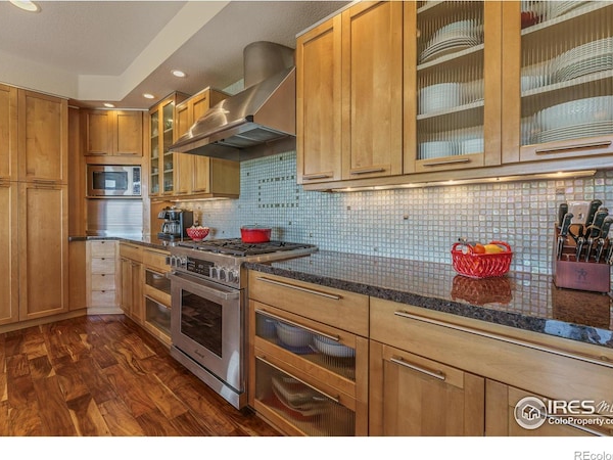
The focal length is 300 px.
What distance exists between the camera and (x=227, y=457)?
913 mm

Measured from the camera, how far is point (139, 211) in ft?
12.8

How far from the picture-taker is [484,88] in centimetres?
121

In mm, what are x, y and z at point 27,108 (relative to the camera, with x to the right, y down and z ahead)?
(-2793, -1211, 3033)

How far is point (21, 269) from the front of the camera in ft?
9.94

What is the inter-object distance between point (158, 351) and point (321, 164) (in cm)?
209

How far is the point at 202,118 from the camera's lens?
7.53 feet

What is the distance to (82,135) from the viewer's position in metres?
3.63

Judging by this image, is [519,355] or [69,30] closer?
[519,355]

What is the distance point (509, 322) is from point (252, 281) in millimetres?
1209

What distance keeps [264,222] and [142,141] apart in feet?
7.21

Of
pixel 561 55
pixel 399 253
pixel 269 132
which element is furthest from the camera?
pixel 269 132

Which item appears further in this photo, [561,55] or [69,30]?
[69,30]

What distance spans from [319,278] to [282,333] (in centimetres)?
43

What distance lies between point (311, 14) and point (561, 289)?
6.57ft

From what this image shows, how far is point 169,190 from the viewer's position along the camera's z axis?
3291 mm

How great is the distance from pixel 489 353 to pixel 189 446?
3.24ft

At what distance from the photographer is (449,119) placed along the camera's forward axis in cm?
135

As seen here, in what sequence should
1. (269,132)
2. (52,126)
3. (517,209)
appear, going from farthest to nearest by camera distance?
(52,126) → (269,132) → (517,209)

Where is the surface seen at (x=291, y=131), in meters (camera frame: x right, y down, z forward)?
(-0.10, -0.64, 1.94)

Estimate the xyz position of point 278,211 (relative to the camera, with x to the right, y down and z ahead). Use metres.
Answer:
(-0.23, -0.16, 2.51)

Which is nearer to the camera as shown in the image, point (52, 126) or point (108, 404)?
point (108, 404)

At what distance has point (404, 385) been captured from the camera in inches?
41.9
